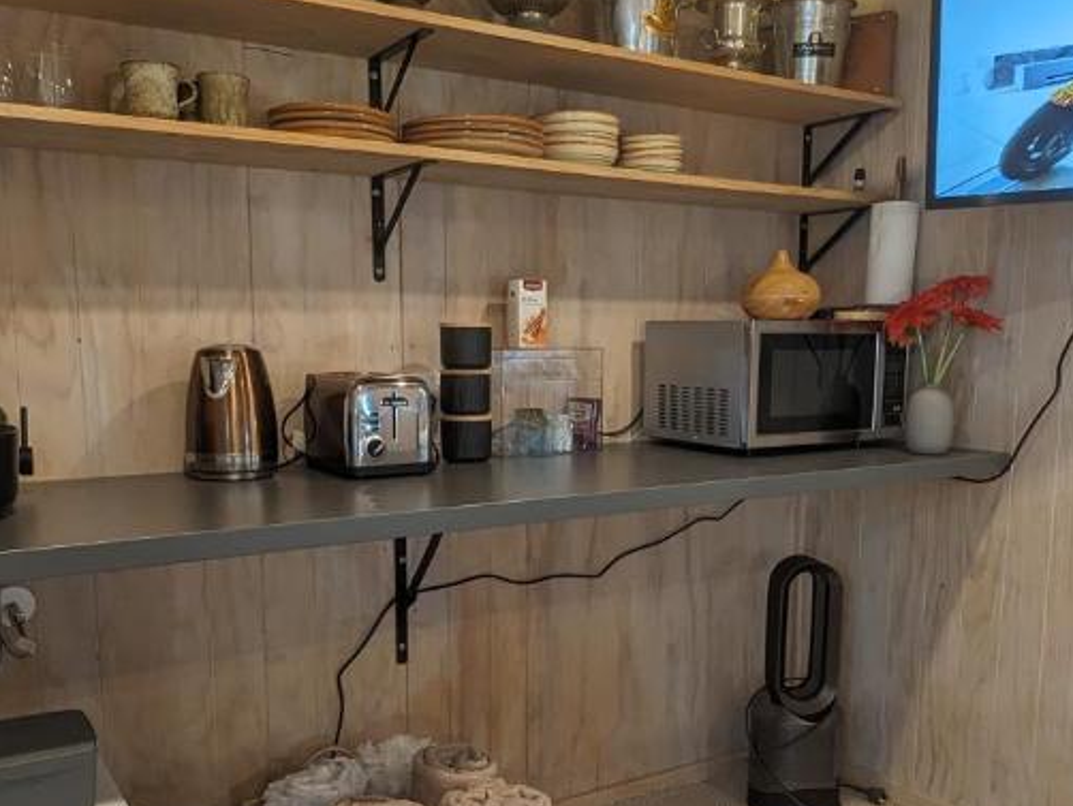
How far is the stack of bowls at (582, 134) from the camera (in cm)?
204.3
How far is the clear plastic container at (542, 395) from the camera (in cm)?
228.3
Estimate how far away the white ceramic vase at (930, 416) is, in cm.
233.2
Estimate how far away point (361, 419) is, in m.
1.877
